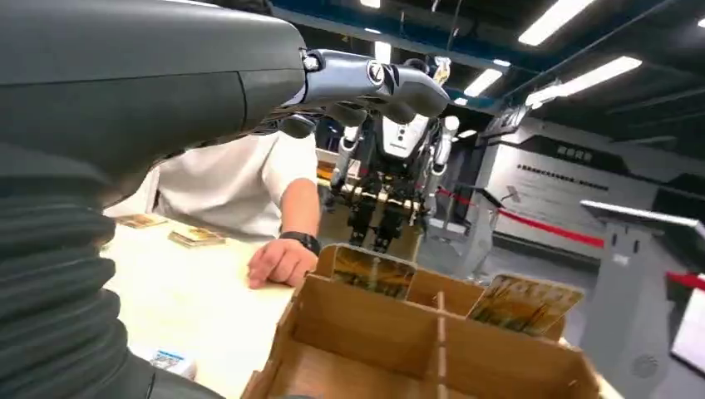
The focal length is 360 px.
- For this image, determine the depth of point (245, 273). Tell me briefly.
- The camera is 537mm from point (245, 273).
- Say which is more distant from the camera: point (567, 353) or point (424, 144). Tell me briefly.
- I think point (424, 144).
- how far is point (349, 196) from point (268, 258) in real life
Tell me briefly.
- Roughly 1863mm in a straight line.
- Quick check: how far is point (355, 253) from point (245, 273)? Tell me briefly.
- About 349mm.
